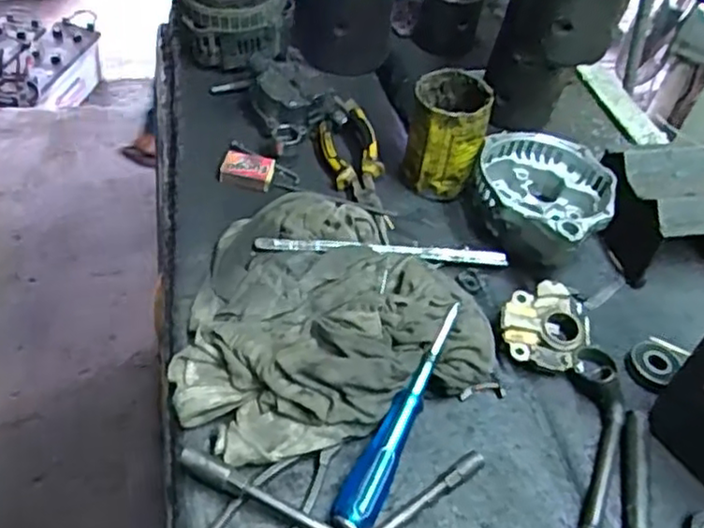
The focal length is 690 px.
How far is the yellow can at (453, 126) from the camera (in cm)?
69.2
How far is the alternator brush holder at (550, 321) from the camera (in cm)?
57.7
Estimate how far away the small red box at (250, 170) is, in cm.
72.3
